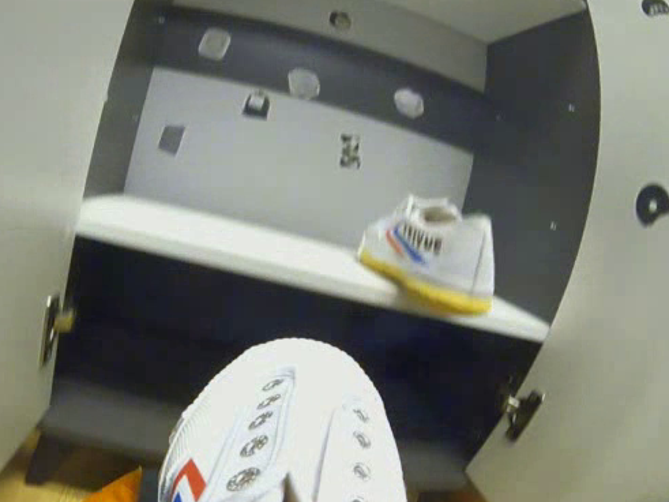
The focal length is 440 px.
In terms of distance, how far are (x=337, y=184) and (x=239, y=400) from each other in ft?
1.623

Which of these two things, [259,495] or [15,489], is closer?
[259,495]

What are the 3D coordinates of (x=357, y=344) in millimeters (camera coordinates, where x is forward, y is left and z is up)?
(660, -41, -159)

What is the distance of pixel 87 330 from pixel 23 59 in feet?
1.448

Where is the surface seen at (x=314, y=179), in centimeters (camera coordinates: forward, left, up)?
(60.5, 2.5, 11.2)

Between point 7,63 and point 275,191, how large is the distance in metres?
0.467

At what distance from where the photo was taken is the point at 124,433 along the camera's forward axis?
1.054 ft

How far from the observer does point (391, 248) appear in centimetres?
39.7

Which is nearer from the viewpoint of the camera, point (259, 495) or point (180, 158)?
point (259, 495)

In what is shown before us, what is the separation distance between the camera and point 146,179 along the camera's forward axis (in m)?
0.544

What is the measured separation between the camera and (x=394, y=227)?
15.81 inches

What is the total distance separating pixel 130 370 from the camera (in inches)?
16.86

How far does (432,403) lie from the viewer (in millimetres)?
576

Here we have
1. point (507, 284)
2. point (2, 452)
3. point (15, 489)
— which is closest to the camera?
point (2, 452)

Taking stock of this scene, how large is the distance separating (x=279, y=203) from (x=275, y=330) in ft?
0.676

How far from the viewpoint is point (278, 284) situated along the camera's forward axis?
0.605m

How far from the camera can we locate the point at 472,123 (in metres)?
0.640

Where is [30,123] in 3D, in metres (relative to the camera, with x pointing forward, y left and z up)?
(0.173, 0.147, 0.079)

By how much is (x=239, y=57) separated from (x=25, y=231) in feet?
1.458

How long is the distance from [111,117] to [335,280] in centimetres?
27.4

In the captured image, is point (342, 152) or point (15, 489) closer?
point (15, 489)

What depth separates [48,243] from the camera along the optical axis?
239 millimetres

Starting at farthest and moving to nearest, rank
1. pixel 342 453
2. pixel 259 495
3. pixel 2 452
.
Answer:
pixel 2 452, pixel 342 453, pixel 259 495
